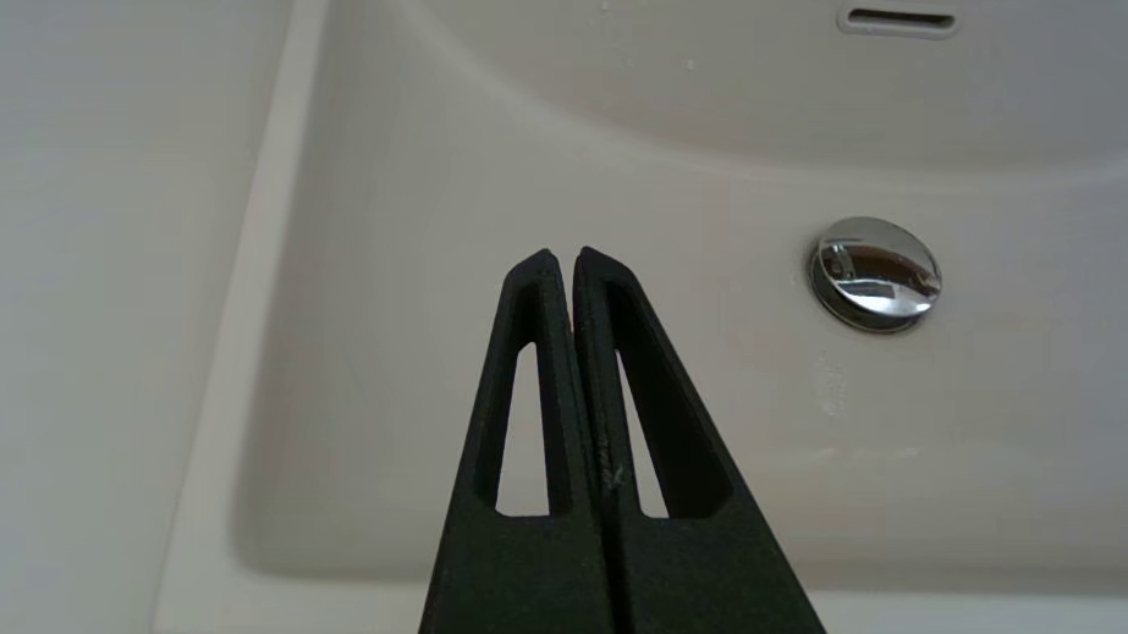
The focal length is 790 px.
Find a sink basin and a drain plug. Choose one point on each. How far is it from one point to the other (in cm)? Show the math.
Sink basin: at (655, 65), depth ≈ 44.7 cm
Drain plug: at (871, 263), depth ≈ 43.4 cm
Offset across the image ≈ 16.3 cm
Depth offset = 44.7 - 43.4 = 1.3 cm
Total distance = √(offset across the image² + depth offset²) = √(16.3² + 1.3²) = 16.4 cm
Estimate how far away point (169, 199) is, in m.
0.351
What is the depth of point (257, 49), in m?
0.412
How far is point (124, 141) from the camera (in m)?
0.368
